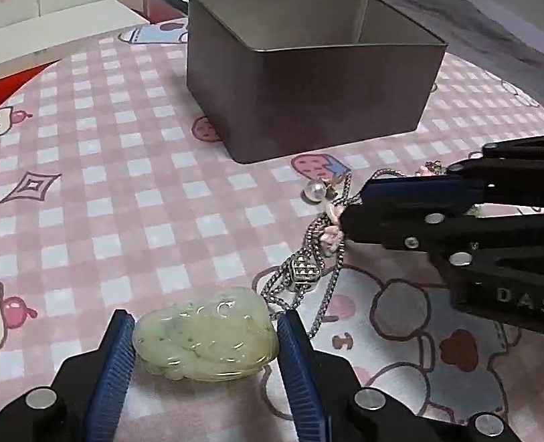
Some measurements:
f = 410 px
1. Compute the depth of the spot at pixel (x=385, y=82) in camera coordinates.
It's 0.23 m away.
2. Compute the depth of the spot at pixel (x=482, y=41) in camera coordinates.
It's 1.04 m away.
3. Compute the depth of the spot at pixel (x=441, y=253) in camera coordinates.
It's 0.14 m away.
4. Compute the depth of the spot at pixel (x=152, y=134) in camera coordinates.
It's 0.23 m away.
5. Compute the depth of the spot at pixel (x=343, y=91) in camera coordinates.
It's 0.22 m away.
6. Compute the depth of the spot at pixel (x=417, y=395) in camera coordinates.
It's 0.15 m away.
